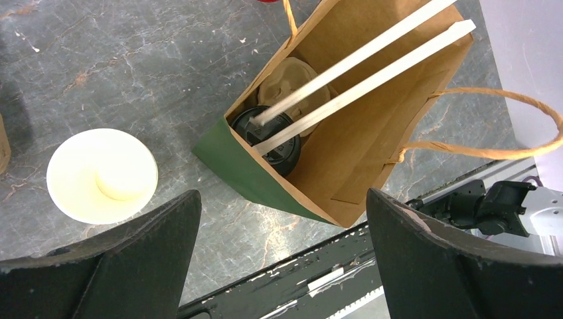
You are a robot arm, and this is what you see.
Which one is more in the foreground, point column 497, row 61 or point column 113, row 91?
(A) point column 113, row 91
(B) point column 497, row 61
A
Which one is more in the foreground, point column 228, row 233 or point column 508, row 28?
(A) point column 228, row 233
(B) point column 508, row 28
A
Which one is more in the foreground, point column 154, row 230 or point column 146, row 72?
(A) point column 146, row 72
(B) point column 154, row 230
B
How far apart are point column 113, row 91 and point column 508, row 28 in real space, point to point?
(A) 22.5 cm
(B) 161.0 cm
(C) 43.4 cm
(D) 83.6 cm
D
